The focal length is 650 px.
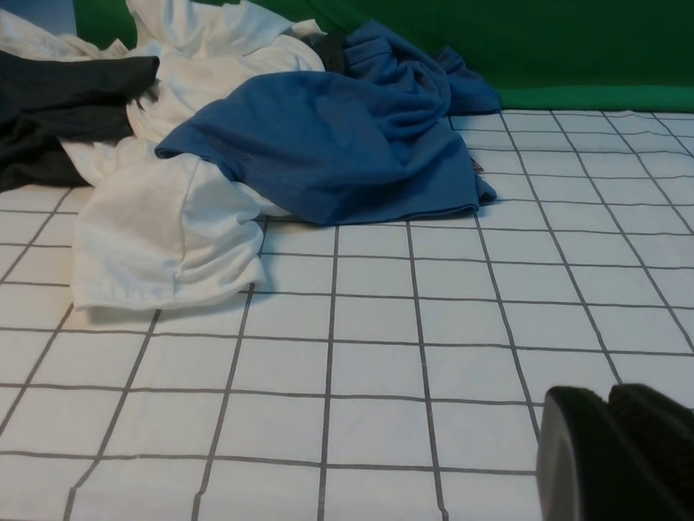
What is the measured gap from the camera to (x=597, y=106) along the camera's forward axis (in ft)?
2.033

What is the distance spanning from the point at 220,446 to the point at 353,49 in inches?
15.57

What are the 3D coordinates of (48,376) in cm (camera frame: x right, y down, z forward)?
(-14.8, 5.8, 32.4)

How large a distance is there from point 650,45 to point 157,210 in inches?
18.46

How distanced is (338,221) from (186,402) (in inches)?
6.98

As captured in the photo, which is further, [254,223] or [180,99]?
[180,99]

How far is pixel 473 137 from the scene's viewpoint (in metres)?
0.578

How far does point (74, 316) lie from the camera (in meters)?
0.364

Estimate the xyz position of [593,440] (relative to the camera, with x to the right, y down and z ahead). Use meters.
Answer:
(0.035, 0.026, 0.094)

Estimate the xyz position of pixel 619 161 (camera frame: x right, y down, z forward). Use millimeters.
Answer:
(228, -83, 550)

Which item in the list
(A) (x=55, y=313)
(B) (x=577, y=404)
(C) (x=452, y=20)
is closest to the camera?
(B) (x=577, y=404)

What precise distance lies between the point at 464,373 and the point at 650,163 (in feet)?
1.048

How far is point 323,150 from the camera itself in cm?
43.2

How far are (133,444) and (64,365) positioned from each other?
0.226 ft

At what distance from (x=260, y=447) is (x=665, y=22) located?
52.1cm

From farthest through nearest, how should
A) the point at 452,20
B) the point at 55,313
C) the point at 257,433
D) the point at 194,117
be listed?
1. the point at 452,20
2. the point at 194,117
3. the point at 55,313
4. the point at 257,433

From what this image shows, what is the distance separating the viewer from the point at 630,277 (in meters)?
0.407

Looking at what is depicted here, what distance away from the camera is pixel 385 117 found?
1.640ft

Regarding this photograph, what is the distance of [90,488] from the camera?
270 millimetres

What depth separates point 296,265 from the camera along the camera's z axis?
40.6cm

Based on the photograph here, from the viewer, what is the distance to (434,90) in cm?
55.7

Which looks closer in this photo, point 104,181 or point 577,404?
point 577,404

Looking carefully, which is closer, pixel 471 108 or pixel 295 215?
pixel 295 215
